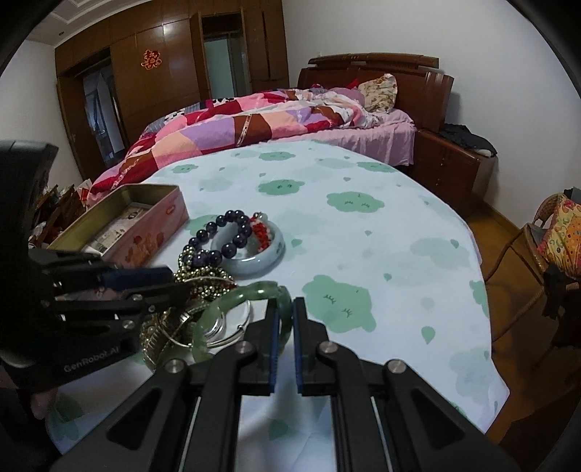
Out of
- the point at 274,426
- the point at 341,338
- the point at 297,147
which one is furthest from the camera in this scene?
the point at 297,147

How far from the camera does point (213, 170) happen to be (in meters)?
0.376

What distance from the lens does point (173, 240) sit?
0.242 m

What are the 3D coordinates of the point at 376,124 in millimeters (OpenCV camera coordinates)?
(577, -770, 1147)

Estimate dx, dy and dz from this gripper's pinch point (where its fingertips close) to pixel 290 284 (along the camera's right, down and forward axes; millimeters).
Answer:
(4, -6, 51)

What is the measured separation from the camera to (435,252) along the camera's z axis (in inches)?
6.99

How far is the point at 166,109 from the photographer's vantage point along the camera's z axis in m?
2.360

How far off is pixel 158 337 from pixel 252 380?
10.6 centimetres

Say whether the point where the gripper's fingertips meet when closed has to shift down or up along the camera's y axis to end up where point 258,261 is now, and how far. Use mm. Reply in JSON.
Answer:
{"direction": "up", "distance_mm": 25}

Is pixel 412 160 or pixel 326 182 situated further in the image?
pixel 412 160

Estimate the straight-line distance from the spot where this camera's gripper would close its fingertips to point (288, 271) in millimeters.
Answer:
65

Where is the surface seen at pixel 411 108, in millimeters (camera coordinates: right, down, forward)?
(931, -1016, 1180)

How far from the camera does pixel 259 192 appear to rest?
30.0 centimetres

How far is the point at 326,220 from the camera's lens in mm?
240

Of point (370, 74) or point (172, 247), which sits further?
point (370, 74)

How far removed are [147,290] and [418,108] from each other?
1783mm

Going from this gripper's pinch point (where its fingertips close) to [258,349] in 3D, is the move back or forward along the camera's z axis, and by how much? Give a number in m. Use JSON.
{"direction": "back", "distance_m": 0.054}

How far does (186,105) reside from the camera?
246.8 cm

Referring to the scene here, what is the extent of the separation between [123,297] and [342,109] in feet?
4.582

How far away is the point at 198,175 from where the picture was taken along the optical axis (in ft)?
1.205

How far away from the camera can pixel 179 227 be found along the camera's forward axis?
26.0cm

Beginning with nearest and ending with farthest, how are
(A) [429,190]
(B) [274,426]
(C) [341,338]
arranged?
(B) [274,426], (C) [341,338], (A) [429,190]

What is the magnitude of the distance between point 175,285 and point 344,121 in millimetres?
1280

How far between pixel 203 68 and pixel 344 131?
2.466m

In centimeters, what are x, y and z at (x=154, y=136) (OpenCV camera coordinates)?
(-79.1, -68.5, 107.5)

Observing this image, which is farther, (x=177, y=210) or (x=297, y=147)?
(x=297, y=147)

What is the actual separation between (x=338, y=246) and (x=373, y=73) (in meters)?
1.983
